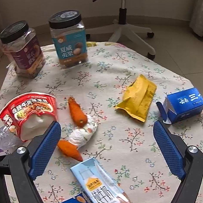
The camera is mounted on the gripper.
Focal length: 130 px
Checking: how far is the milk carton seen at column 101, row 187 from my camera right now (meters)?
approximately 0.185 meters
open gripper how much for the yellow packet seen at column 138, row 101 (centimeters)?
approximately 7.3 centimeters
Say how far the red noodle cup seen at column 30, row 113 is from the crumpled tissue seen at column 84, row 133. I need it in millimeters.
approximately 113 millimeters
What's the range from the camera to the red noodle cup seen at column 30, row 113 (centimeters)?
approximately 21.4 centimeters
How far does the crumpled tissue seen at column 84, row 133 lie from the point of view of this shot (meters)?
approximately 0.251 meters
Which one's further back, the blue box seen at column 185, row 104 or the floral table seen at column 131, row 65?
the floral table
